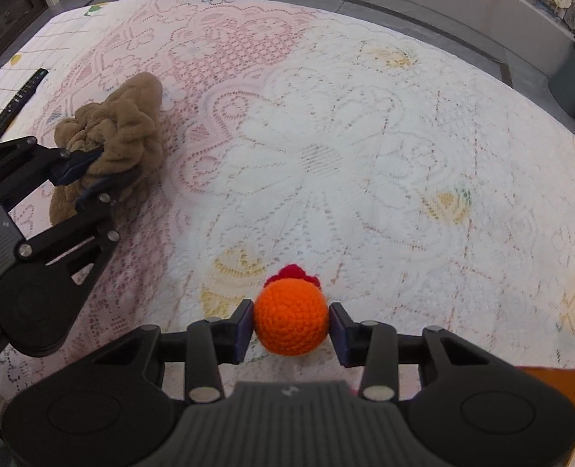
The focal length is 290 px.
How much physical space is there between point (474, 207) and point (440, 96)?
131 millimetres

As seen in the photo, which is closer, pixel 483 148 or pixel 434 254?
pixel 434 254

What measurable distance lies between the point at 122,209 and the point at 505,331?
336 millimetres

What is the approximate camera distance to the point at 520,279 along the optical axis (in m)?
0.202

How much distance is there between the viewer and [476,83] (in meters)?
0.274

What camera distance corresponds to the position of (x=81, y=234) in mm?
132

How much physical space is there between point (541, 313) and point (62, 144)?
0.447m

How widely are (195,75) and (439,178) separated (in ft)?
0.834

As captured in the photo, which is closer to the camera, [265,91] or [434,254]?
[434,254]

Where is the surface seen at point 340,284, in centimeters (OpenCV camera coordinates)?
(3.7, 3.6, 20.3)

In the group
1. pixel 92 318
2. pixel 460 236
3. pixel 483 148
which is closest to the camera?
pixel 92 318

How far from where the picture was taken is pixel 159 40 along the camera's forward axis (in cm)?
29.0

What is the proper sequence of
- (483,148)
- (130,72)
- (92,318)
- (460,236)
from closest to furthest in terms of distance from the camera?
(92,318), (460,236), (483,148), (130,72)

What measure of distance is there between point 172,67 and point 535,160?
418 millimetres

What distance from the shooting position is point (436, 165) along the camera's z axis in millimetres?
234

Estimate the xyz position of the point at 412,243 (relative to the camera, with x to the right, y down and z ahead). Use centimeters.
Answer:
(9.5, 0.7, 21.2)

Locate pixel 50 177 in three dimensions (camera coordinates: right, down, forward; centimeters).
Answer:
(-14.8, -3.6, 13.9)

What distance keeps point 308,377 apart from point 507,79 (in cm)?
137.3

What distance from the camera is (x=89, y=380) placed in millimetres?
54

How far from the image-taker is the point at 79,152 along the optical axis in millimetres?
156

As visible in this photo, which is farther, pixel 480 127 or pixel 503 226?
pixel 480 127

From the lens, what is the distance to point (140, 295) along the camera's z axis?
199 mm

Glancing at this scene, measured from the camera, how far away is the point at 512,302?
0.196 m
